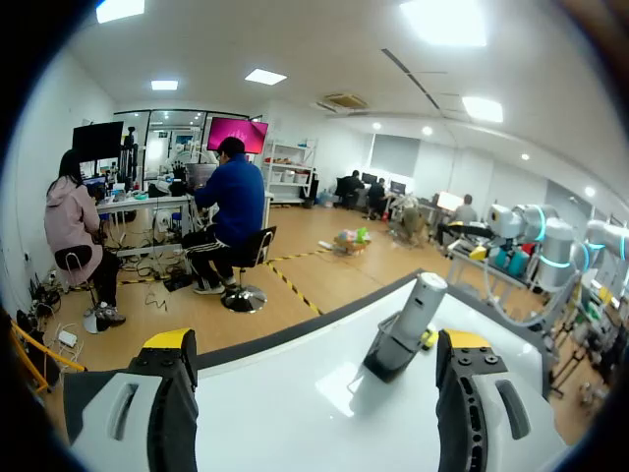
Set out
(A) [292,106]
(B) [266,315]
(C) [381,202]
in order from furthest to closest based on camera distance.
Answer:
(C) [381,202]
(A) [292,106]
(B) [266,315]

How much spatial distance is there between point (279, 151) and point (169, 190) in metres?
3.610

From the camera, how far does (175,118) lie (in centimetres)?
358.6

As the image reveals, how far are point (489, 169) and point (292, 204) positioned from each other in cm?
491.2

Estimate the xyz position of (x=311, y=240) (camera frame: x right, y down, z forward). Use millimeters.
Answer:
(-126, -43, 3091)

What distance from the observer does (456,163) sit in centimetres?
387.2

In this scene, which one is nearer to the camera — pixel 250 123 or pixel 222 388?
pixel 222 388

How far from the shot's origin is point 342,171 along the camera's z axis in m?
5.581

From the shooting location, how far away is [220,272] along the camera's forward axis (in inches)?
60.33

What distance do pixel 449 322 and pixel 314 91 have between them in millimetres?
4257

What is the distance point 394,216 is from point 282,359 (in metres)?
4.577

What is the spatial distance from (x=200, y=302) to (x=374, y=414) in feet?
5.199

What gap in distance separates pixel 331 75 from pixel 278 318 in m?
3.335

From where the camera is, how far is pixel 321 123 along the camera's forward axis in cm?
470.3

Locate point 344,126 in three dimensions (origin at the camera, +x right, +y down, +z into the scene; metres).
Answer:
(0.679, -3.197, 5.024)

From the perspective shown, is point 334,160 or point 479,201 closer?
point 479,201

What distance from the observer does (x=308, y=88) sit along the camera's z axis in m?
3.096

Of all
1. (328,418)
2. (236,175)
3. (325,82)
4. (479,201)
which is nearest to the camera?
(328,418)

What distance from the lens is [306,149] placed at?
481.5cm

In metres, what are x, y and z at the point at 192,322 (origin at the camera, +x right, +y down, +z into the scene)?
(-0.908, 0.561, 1.206)

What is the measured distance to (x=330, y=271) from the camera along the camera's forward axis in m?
2.300

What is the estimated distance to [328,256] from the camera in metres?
2.679

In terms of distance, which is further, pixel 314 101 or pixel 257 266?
pixel 314 101
